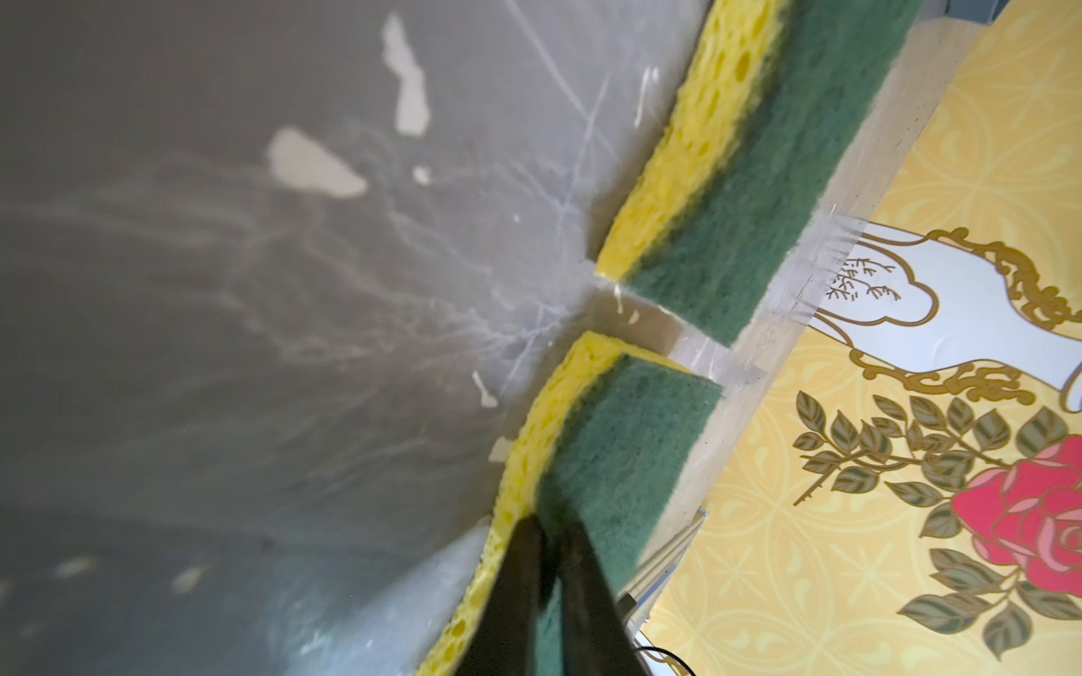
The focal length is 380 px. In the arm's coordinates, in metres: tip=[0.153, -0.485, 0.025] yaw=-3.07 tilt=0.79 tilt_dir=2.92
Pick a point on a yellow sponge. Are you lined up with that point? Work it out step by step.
Yellow sponge: pixel (719, 97)
Going straight down, the gripper lands at: (544, 541)
Gap right in the image ≈ 0.050 m
Gap up in the image ≈ 0.087 m
Image right, in the arm's axes = (cos(yaw), sin(yaw)) = (cos(-3.07), sin(-3.07)) = (-0.997, -0.072)
Image up, in the arm's axes = (-sin(yaw), cos(yaw)) = (0.072, -0.997)
Move = gap right × image right + gap up × image up = 0.050 × (-0.997, -0.072) + 0.087 × (0.072, -0.997) = (-0.044, -0.090) m
Goal = tip + move = (0.153, -0.485) + (-0.044, -0.090) = (0.109, -0.575) m
Distance to move = √((-0.044)² + (-0.090)²) = 0.100 m
Lined up (within 0.02 m)? 0.100 ≥ 0.02, so no
